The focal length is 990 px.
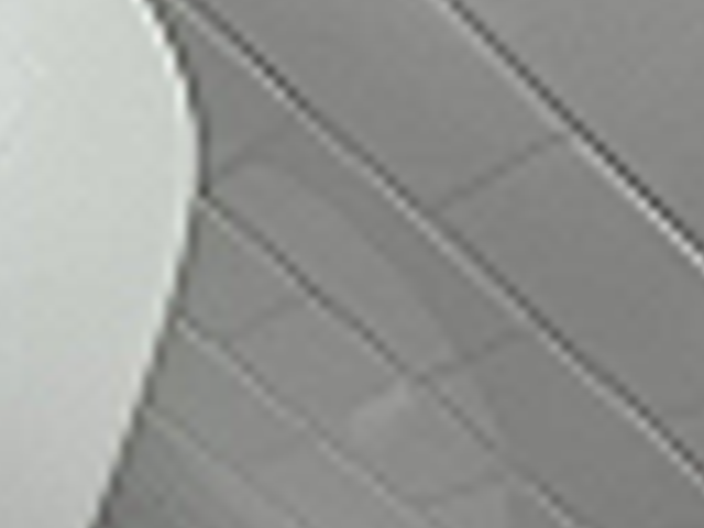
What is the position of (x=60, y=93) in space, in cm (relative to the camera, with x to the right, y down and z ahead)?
(-9.2, -5.4, 29.8)

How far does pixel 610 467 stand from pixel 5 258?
352 millimetres

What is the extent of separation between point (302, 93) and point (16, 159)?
16.9 cm

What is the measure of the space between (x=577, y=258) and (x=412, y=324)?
88 mm

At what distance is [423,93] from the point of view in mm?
410

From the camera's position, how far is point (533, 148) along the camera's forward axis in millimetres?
414

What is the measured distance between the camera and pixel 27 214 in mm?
275

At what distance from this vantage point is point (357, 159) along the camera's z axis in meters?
0.439

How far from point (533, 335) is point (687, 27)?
0.537ft

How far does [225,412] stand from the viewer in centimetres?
57.0

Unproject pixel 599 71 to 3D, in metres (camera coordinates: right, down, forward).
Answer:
(0.090, -0.072, 0.386)

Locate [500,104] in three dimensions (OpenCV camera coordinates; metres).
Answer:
(0.057, -0.064, 0.405)

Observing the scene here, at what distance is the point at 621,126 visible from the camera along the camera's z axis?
0.399 m

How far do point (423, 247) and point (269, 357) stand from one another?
0.393 feet

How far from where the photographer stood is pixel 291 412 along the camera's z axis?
21.88 inches

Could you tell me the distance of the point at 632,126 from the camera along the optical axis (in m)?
0.399

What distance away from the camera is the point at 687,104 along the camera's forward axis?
38.7cm

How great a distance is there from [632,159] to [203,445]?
0.312 metres
